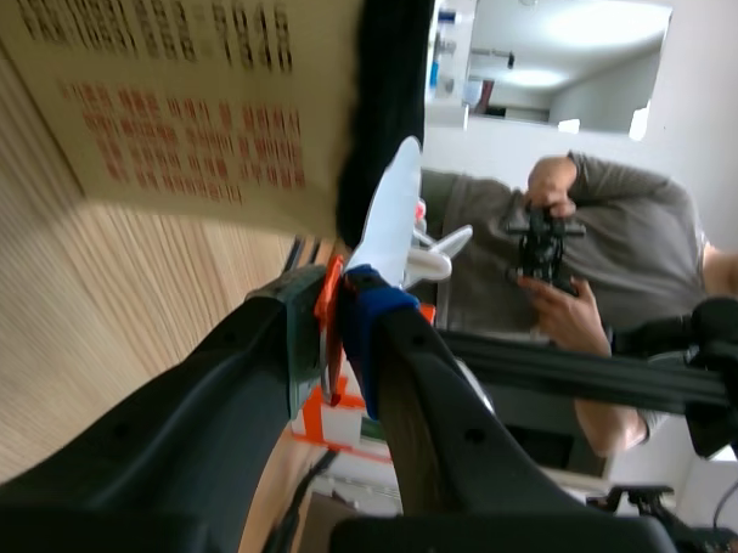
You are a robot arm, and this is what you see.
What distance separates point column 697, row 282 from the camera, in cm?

about 99.1cm

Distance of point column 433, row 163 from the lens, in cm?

about 242.1cm

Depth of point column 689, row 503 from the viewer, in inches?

about 97.2in

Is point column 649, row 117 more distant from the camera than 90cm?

yes

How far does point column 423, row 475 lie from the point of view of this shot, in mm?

about 67mm

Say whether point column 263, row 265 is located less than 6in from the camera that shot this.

no

